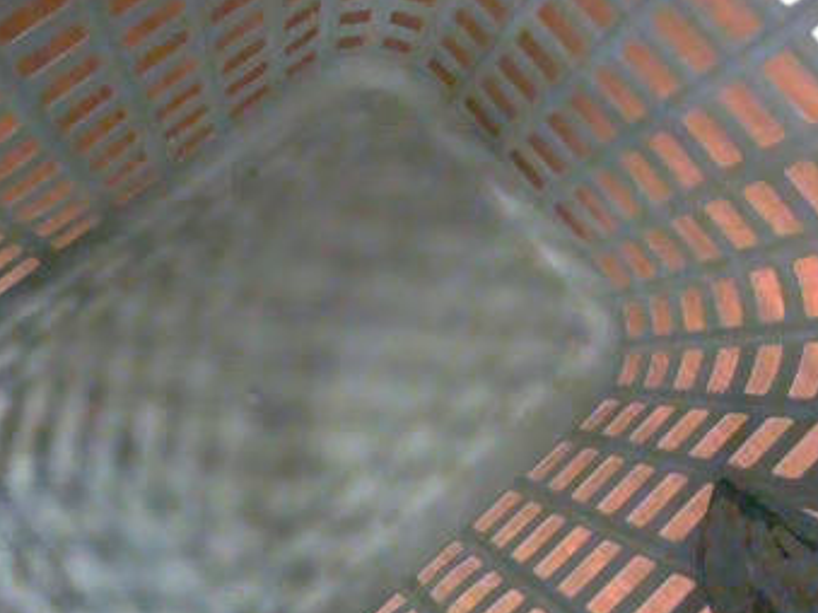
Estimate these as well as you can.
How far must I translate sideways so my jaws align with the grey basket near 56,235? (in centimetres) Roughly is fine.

13 centimetres to the left

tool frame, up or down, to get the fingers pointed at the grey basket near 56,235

down

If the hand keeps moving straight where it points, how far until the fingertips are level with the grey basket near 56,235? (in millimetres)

269 millimetres

